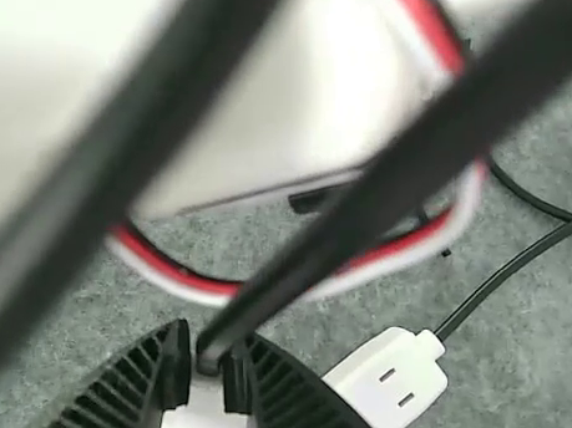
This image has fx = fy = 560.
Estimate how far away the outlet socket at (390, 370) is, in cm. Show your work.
Actual span ≈ 3.3 cm
Opposite edges: (367, 342), (424, 410)
Apparent span = √((424 − 367)² + (410 − 342)²) = 89 px
Distance = focal length × actual span / apparent span = 560 × 3.3 / 89 = 20.8 cm
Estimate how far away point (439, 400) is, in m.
0.233
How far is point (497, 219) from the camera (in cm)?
23.9
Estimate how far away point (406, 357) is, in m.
0.213
